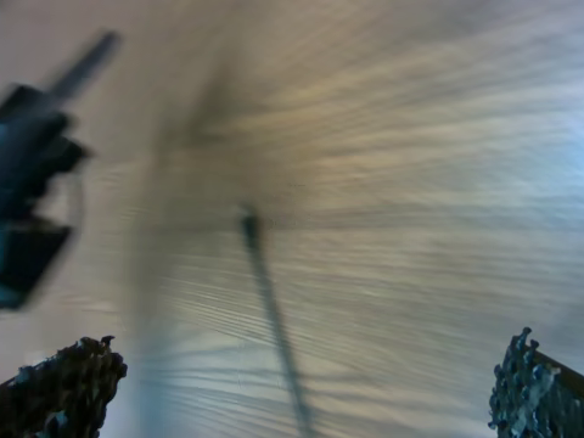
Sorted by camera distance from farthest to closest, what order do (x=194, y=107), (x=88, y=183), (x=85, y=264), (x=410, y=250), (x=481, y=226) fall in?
1. (x=85, y=264)
2. (x=88, y=183)
3. (x=194, y=107)
4. (x=410, y=250)
5. (x=481, y=226)

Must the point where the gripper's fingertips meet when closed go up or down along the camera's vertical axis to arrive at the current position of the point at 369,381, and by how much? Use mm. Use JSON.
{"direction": "down", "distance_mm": 53}

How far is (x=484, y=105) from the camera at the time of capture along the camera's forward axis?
0.508 ft

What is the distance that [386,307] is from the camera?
0.20 meters

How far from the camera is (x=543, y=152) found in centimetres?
14.2

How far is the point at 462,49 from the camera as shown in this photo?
15.8 cm

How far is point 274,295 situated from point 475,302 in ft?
0.43

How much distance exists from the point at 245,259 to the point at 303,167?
0.278 feet

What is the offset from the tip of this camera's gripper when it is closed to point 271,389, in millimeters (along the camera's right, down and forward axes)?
(-18, 82, 176)

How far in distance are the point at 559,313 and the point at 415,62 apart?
11.9cm

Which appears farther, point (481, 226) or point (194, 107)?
point (194, 107)

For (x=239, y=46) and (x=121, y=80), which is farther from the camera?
(x=121, y=80)

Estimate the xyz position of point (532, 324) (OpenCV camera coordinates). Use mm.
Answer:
(95, 42, 150)

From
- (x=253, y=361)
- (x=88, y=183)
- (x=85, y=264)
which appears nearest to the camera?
(x=253, y=361)

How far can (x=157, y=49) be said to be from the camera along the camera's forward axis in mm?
333

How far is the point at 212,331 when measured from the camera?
1.039 feet

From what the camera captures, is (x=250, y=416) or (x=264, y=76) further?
(x=250, y=416)

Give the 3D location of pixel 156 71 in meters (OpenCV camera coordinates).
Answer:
(-0.114, -0.125, 0.338)

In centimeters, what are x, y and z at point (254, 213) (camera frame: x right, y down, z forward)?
(-2.4, -0.4, 26.3)

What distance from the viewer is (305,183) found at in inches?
8.97

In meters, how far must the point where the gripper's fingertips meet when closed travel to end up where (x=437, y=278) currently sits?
0.10

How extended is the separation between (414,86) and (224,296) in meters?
0.20

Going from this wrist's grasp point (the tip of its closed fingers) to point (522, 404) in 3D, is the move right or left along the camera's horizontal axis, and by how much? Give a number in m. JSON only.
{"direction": "right", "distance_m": 0.046}

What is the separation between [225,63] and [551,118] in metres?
0.20

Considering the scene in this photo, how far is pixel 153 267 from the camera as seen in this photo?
378mm

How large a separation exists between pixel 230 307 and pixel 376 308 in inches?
5.12

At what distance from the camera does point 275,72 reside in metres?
0.24
